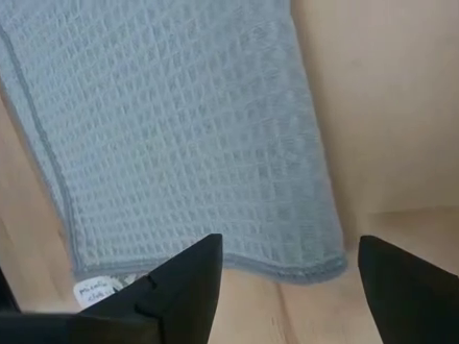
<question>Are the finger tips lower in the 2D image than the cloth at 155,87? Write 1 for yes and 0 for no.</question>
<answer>1.</answer>
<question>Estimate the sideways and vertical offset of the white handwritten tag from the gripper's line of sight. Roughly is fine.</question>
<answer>14 centimetres to the left, 10 centimetres down.</answer>
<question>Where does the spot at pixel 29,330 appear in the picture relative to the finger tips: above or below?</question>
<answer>Below.</answer>
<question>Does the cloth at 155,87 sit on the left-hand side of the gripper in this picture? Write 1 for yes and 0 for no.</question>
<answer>1</answer>
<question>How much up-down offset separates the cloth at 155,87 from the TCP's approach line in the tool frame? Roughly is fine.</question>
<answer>5 centimetres up.</answer>
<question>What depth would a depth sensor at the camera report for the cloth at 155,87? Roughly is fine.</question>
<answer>16 centimetres.</answer>
